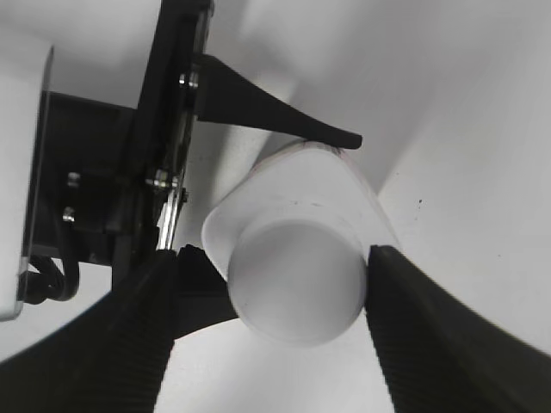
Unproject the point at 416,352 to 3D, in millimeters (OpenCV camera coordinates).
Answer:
(28, 33, 86)

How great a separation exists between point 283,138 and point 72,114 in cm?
11.1

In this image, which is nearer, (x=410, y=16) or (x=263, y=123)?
(x=263, y=123)

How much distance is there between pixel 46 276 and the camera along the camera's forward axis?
0.661 ft

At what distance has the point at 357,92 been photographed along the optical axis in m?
0.217

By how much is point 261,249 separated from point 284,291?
0.50 inches

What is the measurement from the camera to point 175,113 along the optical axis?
6.44 inches

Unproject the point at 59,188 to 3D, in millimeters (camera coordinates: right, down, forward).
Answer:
(-71, -1, 139)

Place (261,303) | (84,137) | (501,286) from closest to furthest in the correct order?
(261,303)
(84,137)
(501,286)

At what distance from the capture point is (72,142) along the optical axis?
0.142 m

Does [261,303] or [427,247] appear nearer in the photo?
[261,303]

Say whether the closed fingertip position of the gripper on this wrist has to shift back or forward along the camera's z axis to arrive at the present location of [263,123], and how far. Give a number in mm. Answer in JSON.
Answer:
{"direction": "forward", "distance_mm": 41}

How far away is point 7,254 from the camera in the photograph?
95mm

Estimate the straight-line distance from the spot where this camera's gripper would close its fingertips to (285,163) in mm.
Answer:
37

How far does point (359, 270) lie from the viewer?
4.31 inches

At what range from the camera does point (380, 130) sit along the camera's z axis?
219 mm

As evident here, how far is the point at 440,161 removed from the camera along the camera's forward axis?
0.712 ft

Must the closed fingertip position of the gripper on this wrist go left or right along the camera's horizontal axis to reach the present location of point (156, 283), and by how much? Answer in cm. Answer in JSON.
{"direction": "left", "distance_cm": 2.7}

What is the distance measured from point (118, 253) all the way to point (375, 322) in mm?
98

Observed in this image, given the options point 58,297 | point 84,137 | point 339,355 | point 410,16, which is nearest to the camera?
point 84,137

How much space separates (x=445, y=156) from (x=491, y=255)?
5.8cm

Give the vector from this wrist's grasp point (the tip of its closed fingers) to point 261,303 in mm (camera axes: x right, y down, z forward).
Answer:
(-3, 5, -7)

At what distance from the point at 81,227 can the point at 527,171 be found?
0.202 meters

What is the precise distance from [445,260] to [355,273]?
13.8cm

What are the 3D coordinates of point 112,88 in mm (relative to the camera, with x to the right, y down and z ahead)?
(-93, -57, 238)

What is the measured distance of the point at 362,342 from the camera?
9.70 inches

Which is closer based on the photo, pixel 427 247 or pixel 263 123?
pixel 263 123
